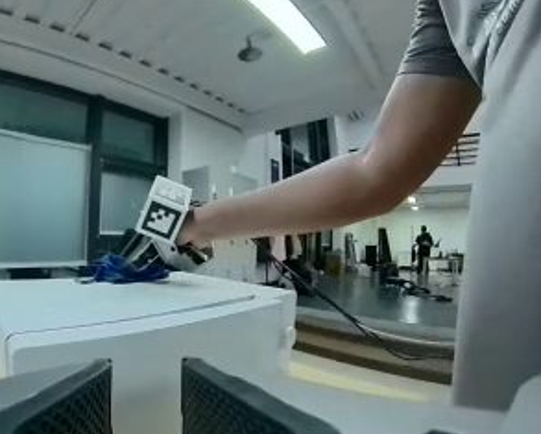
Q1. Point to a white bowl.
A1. No white bowl in view

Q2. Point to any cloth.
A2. (132, 272)

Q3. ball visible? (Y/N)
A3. N

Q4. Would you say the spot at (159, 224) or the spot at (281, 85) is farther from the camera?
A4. The spot at (281, 85)

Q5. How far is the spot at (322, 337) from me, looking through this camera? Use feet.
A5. Approx. 10.3 feet

